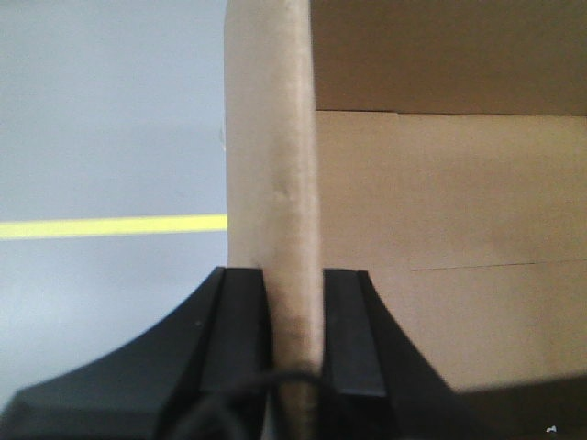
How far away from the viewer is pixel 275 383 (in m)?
0.085

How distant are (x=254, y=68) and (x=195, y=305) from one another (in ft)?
0.218

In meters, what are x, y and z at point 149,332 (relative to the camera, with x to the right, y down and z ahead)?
(-0.023, 0.023, 0.078)

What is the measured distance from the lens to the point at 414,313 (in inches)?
13.13

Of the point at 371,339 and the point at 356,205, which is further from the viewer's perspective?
the point at 356,205

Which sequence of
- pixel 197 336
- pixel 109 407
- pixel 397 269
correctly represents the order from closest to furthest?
pixel 109 407, pixel 197 336, pixel 397 269

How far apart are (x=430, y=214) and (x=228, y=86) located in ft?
0.726

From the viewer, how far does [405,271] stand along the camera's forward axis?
0.342m

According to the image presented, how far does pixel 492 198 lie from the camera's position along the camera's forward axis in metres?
0.379

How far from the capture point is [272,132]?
0.099m

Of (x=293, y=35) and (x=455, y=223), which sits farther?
(x=455, y=223)

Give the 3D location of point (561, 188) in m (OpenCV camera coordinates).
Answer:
(0.241, -0.010, 0.396)

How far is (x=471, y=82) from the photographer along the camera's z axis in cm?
34.0

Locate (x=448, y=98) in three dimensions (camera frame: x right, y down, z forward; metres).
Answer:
(0.132, -0.081, 0.363)

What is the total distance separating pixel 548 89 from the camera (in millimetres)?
360

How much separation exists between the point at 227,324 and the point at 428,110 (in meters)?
0.340

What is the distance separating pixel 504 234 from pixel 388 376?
34.0 centimetres

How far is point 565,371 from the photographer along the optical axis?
34.3cm

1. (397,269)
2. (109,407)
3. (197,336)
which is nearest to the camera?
(109,407)

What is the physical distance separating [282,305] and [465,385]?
0.291 metres

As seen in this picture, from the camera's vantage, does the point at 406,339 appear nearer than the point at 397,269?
Yes

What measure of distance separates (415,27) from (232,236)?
175mm

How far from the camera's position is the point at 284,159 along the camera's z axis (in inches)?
3.65
